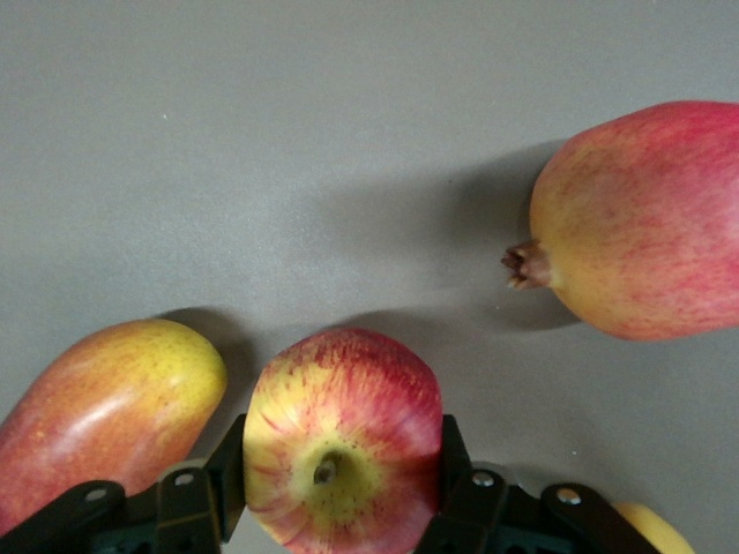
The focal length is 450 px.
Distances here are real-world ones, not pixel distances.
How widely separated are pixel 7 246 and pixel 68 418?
0.335 ft

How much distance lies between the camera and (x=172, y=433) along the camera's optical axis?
16.1 cm

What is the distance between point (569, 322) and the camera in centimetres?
18.6

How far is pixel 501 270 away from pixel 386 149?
6.9 centimetres

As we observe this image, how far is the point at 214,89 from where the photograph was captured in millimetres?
187

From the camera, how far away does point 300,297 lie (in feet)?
0.63

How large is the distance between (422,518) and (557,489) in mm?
41

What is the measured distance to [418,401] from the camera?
0.437 feet

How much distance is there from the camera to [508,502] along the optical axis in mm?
106

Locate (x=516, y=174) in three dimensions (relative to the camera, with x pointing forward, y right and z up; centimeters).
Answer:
(18.1, 5.8, 4.3)

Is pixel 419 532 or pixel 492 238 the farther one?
pixel 492 238

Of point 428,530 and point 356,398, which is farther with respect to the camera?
point 356,398

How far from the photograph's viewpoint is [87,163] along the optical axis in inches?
7.65

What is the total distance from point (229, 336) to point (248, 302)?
0.02m

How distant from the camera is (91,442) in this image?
0.15m

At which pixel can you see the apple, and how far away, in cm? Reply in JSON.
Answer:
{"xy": [344, 436], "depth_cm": 12.6}

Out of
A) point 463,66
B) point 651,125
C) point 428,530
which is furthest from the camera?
point 463,66

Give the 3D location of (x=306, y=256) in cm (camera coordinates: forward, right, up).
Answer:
(19.1, -2.8, 1.1)
